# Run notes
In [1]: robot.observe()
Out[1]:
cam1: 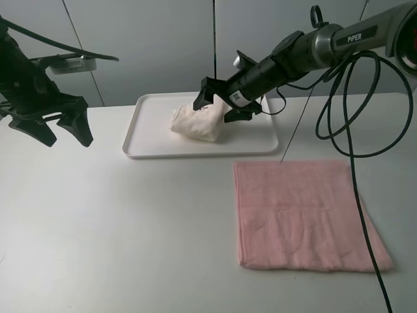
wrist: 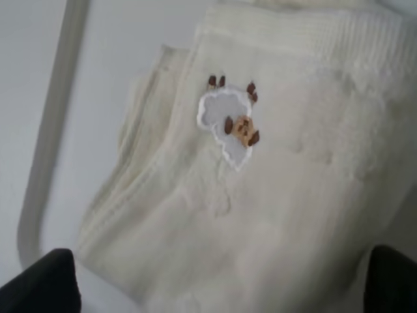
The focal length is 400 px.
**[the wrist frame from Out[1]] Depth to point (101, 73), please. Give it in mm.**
Approximately 238 millimeters.

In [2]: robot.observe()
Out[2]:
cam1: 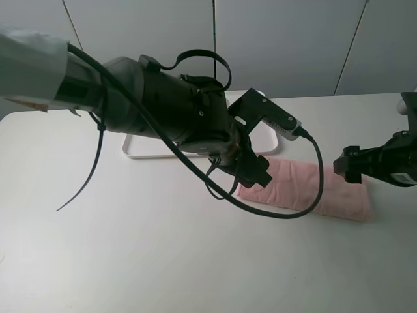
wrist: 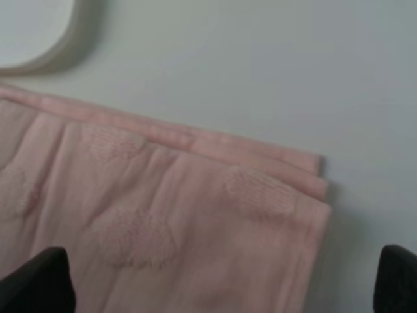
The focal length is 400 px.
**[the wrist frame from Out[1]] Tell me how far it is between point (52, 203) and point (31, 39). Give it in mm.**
They're about 113 millimeters apart.

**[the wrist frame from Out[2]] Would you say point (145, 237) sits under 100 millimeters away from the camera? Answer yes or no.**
No

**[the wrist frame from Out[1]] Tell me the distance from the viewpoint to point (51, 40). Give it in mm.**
263 millimeters from the camera.

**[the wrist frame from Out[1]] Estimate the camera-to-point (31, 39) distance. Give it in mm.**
Roughly 275 millimeters.

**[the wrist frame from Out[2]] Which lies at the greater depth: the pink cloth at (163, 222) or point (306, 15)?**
Point (306, 15) is more distant.

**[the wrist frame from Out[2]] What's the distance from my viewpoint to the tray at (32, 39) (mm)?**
The tray at (32, 39) sits about 265 millimeters away.

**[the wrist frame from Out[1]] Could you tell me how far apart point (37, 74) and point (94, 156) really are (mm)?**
It's about 80 millimeters.

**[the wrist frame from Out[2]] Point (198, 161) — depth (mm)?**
That's 222 millimeters.

